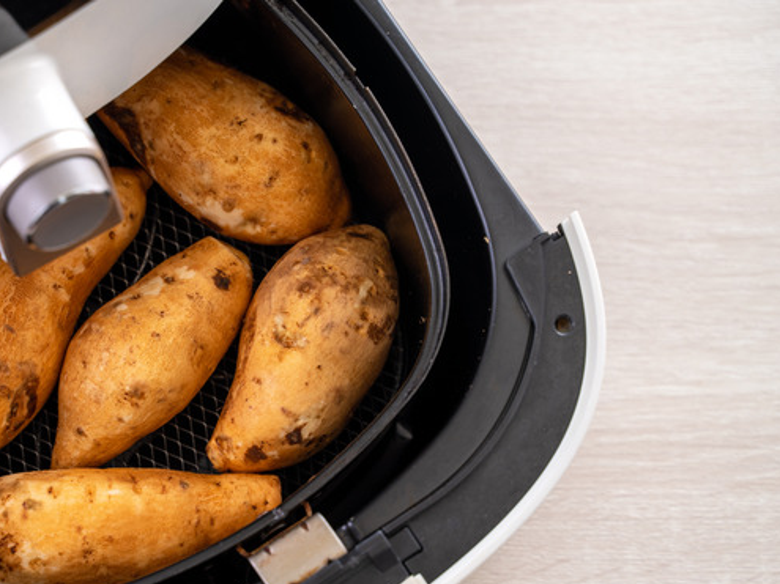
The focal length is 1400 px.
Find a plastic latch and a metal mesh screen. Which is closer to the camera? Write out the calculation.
Plastic latch: at (297, 553), depth ≈ 43.4 cm
Metal mesh screen: at (29, 450), depth ≈ 51.3 cm
Depths: 43.4 < 51.3
Closer to the camera: plastic latch
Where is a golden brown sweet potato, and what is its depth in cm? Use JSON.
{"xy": [98, 526], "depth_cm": 45.9}
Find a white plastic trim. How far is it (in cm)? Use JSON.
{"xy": [574, 425], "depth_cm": 44.9}
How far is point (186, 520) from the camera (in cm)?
46.8
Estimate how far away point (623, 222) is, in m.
0.642
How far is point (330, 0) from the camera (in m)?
0.493
